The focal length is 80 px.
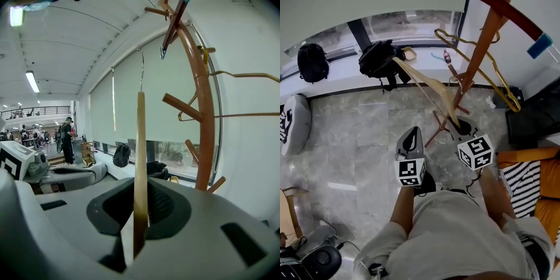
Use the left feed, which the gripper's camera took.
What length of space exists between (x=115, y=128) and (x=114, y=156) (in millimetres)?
598

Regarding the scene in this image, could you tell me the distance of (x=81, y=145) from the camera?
2519 mm

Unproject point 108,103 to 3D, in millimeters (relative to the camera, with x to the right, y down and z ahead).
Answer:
(-732, -842, 1756)

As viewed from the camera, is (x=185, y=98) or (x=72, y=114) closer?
(x=185, y=98)

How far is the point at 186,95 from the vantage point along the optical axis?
746 millimetres

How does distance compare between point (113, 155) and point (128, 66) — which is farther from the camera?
point (113, 155)

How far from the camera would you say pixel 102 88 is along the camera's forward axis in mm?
1873

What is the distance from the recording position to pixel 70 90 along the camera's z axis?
8.480ft

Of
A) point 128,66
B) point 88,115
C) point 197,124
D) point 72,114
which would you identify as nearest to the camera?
point 197,124

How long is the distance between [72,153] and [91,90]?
2.356m

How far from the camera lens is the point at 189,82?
0.695 metres

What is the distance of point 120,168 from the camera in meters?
1.495

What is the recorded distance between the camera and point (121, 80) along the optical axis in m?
1.358

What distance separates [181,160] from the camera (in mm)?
1094

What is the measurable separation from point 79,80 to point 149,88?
2.825 meters

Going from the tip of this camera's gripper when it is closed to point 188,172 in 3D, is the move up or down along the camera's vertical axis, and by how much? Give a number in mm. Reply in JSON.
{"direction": "down", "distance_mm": 408}

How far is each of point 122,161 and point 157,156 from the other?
2.050 feet

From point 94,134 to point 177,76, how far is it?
2805mm

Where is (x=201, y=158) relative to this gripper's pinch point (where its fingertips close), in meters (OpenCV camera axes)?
(0.141, -0.009, 0.047)

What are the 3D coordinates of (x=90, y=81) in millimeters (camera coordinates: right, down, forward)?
(-1531, -1802, 1992)

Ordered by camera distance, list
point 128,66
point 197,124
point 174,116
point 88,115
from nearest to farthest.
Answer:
point 197,124, point 174,116, point 128,66, point 88,115

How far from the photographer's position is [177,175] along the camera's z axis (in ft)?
3.574

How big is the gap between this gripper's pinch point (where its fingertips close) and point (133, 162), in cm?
155.1

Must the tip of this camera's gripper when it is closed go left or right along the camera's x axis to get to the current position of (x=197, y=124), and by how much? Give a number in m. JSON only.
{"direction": "right", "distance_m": 0.593}

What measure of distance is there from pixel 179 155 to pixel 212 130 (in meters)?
1.081

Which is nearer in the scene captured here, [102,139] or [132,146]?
[132,146]

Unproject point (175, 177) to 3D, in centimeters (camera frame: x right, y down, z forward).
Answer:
(46.7, 50.0, 99.9)
